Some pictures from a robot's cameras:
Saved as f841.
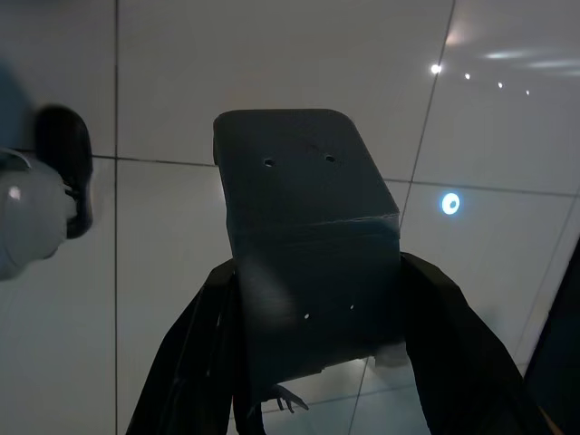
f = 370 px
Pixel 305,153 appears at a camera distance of 10.4 centimetres.
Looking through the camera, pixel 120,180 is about 55.5 centimetres away.
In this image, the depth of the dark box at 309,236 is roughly 8.7 centimetres.
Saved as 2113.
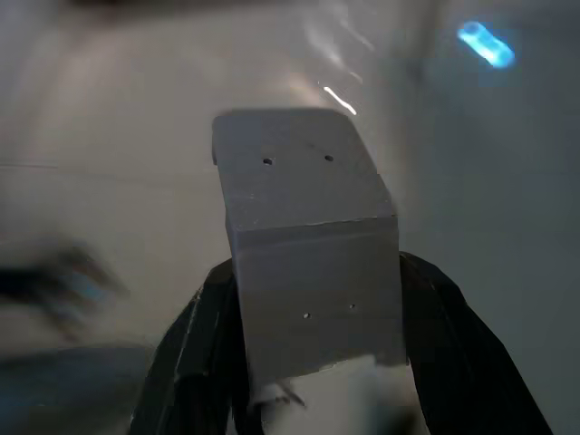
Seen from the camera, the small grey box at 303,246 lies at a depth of 8.3 centimetres.
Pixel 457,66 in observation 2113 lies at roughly 89.9 centimetres from the camera.
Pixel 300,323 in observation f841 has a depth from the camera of 9.1 centimetres.
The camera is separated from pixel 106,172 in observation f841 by 54.5 centimetres.
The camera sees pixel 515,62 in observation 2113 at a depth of 87.0 centimetres.
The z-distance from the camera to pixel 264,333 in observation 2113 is 8.4 centimetres.
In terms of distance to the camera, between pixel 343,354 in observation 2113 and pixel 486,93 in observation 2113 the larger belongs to pixel 486,93 in observation 2113.
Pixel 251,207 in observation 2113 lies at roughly 8.4 centimetres from the camera.
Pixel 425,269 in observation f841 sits 8.9 centimetres from the camera.
